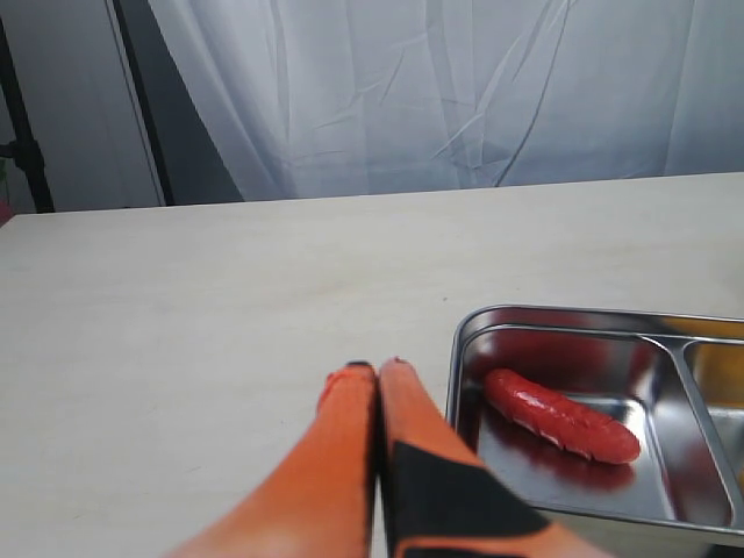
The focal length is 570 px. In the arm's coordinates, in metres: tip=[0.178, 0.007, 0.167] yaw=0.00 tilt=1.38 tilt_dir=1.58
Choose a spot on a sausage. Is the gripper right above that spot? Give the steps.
Sausage: at (582, 430)
Going straight down, the gripper lands: below the picture
Offset right in the picture: about 0.119 m
Offset up in the picture: about 0.148 m
Picture right, in the arm's axes = (cos(yaw), sin(yaw)) = (cos(0.00), sin(0.00)) = (1.000, 0.000)
Picture up, in the arm's axes = (-sin(yaw), cos(yaw)) = (0.000, 1.000)
Move = offset right * picture right + offset up * picture up = 0.119 * (1.000, 0.000) + 0.148 * (0.000, 1.000) = (0.119, 0.148) m
Goal = tip + move = (0.178, 0.007) + (0.119, 0.148) = (0.297, 0.155) m
Distance to move = sqrt(0.119^2 + 0.148^2) = 0.190 m
Lined up (within 0.02 m)? 0.190 >= 0.02, so no
